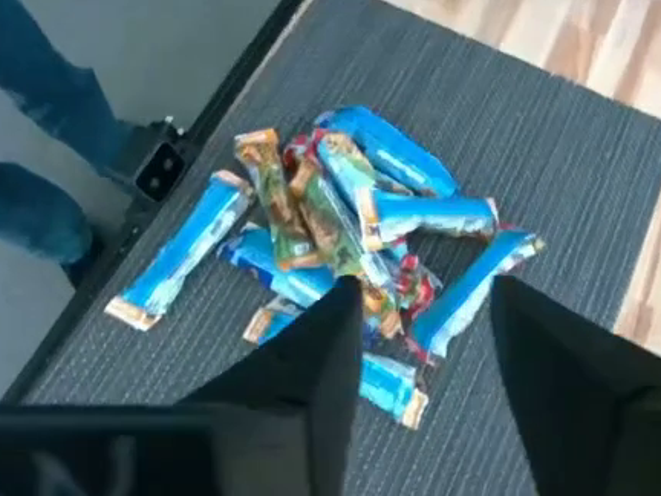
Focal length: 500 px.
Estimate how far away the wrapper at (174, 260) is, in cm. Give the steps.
Physical size ~ 13.2 cm
Endpoints: (125, 321), (240, 180)
Size in pixels = sqrt((240 - 125)**2 + (321 - 180)**2) = 182 px
Distance from the camera = focal length * physical size / size in pixels = 500 * 13.2 / 182 = 36.3 cm
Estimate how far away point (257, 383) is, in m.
0.062
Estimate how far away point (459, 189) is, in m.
0.413
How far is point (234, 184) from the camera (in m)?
0.394
